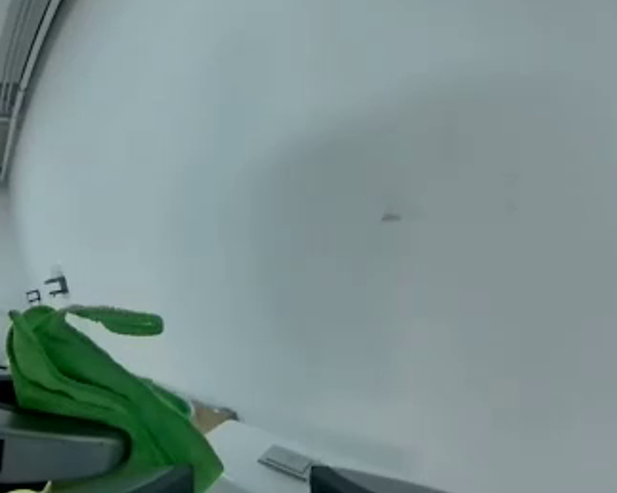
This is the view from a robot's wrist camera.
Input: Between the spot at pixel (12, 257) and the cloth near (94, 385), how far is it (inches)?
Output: About 159 inches.
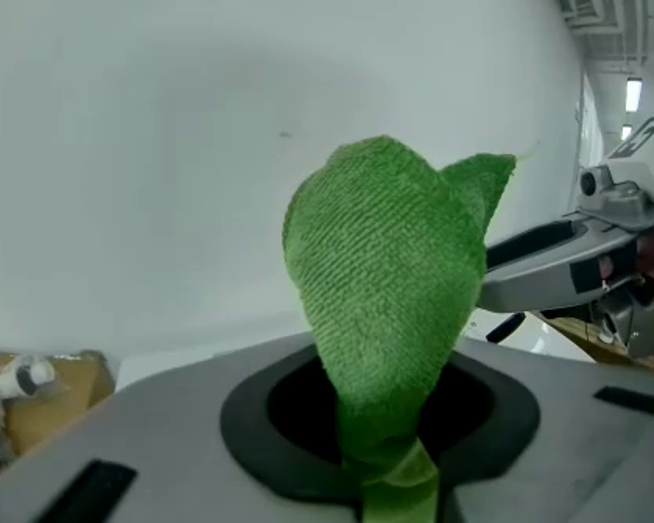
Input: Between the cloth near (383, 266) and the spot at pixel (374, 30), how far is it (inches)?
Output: About 23 inches.
